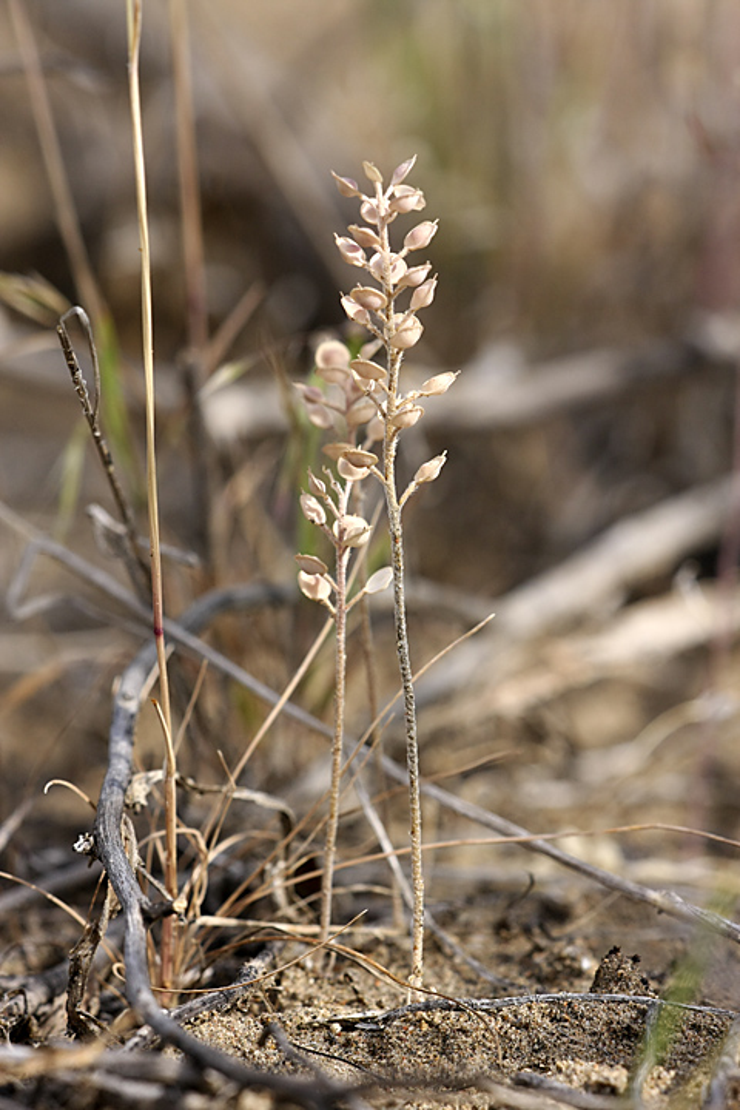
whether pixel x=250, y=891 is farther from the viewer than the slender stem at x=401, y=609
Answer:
Yes
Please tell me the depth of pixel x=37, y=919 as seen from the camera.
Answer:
Around 19.0 cm
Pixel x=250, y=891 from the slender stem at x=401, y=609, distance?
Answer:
Around 6.4 cm
